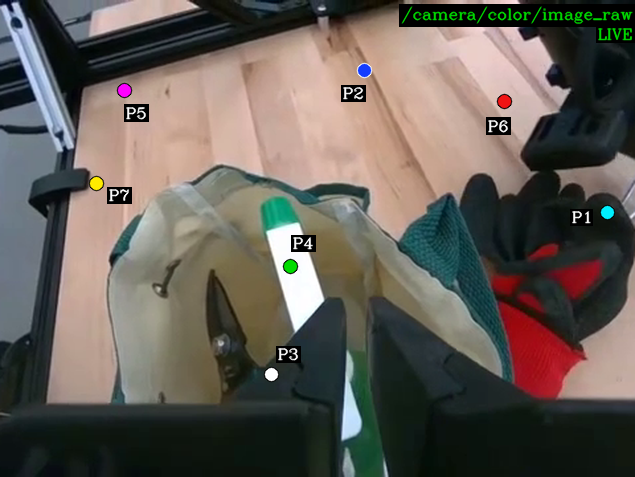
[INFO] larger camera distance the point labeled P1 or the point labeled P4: point labeled P1
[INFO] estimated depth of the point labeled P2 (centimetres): 47.1
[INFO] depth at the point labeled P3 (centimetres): 6.5
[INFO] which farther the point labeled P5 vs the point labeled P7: point labeled P5
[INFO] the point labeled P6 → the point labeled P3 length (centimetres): 42.8
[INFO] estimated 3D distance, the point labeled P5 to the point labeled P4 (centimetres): 45.2
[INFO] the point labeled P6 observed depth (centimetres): 41.7
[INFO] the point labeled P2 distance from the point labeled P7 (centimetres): 30.7
